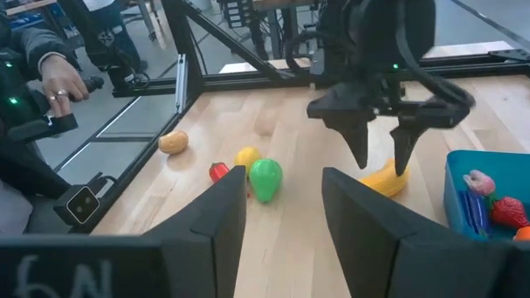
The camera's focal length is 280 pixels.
<question>In this frame, does nudging the lemon at (250, 155) right put more distance between it and the gripper?</question>
<answer>no</answer>
<question>Looking at the frame, which way is the lemon at (250, 155) from the strawberry at (507, 215), up or down?</question>
<answer>up</answer>
<question>If the gripper picked up the strawberry at (507, 215), would it bring it closer to the camera or farther from the camera to place it at the red pepper at (218, 168)?</question>
<answer>farther</answer>
<question>i want the strawberry at (507, 215) where the banana at (383, 181) is. how far left/right, up/down and forward/back in camera terms?</question>
<answer>4.1 in left, 1.0 in up, 2.7 in forward</answer>
<question>Which side of the banana at (383, 181) is the red pepper at (218, 168) on in the image, left or right?</question>
<answer>left</answer>
<question>Along the camera's depth axis, is the lemon at (250, 155) farther or closer than the strawberry at (507, 215)?</question>
<answer>farther</answer>
